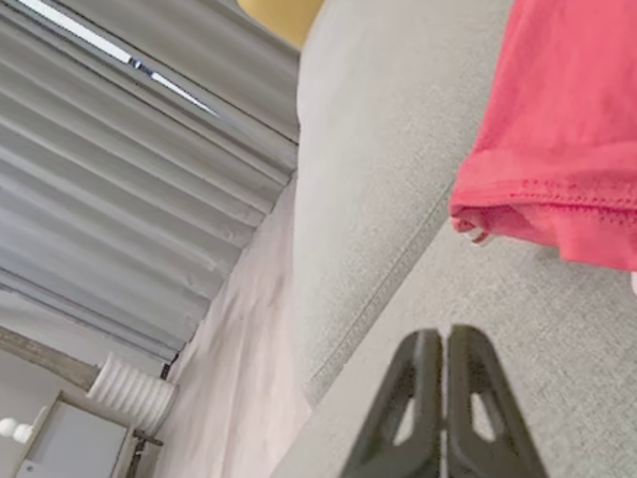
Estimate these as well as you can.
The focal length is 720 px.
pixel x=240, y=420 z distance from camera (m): 2.233
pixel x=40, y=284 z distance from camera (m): 4.158
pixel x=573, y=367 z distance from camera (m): 0.222
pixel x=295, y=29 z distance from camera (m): 2.843
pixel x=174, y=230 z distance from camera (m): 4.040
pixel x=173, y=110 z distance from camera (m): 3.811
